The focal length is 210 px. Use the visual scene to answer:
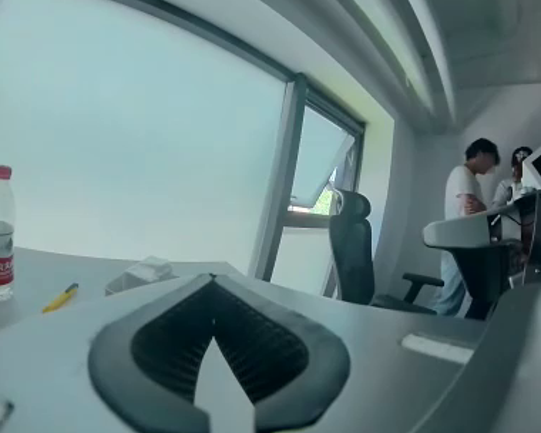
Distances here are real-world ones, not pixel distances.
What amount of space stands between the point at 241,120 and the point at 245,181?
1.113ft

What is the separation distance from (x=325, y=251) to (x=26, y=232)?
6.575ft

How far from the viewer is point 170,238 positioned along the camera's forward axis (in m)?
0.944

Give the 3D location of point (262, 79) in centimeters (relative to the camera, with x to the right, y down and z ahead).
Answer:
(-1.2, -79.3, 109.9)

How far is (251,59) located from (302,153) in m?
0.800

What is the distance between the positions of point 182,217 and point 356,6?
1371mm

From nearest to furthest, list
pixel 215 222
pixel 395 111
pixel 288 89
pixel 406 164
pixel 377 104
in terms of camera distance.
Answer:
pixel 215 222
pixel 288 89
pixel 377 104
pixel 395 111
pixel 406 164

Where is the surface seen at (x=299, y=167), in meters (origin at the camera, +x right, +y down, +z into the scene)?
(0.234, -0.374, 1.667)

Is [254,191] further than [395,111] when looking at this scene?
No

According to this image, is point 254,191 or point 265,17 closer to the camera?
point 265,17

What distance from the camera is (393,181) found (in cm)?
180.6

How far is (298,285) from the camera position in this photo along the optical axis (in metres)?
1.790

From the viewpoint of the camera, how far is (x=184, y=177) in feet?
3.009

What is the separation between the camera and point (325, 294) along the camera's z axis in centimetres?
205.4

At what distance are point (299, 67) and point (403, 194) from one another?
169.7 centimetres

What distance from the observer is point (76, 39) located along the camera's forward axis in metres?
0.419

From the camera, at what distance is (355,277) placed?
3.857ft

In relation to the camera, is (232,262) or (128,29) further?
(232,262)

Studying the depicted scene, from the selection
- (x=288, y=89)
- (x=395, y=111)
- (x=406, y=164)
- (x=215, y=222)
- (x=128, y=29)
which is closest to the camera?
(x=128, y=29)

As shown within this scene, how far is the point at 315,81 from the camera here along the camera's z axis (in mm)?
1234

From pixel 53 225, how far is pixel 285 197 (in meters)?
1.156

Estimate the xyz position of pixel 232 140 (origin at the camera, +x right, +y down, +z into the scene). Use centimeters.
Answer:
(-18.7, -39.5, 105.5)

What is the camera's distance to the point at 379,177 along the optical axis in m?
1.733
